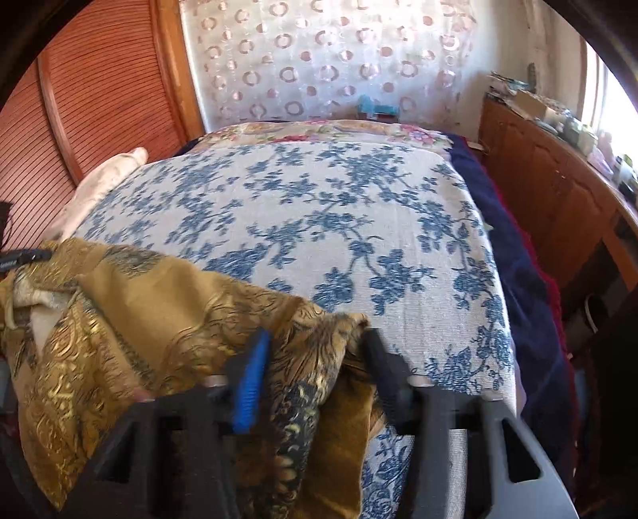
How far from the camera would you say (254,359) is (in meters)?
0.090

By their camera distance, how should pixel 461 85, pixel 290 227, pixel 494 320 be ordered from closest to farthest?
pixel 494 320
pixel 290 227
pixel 461 85

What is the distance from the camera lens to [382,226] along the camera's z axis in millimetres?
200

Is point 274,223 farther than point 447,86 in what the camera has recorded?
No

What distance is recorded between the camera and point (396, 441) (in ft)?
0.341

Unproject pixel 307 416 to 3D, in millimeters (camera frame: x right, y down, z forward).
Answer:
(-4, 52, 80)

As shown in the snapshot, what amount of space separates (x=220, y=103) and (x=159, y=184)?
1.993 metres

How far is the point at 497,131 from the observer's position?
115.8cm

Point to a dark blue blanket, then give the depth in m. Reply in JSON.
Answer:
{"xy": [514, 256], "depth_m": 0.479}

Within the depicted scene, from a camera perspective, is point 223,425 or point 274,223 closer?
point 223,425

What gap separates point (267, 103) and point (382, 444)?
7.042 ft

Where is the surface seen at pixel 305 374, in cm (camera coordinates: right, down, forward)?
(-0.5, 3.9, 9.1)

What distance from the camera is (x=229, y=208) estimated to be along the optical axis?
231 mm

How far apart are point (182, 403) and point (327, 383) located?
54mm

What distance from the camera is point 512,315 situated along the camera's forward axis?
0.384m

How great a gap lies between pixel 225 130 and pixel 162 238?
1.263m

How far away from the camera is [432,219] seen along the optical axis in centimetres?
20.4

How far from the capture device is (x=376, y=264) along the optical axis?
0.177m
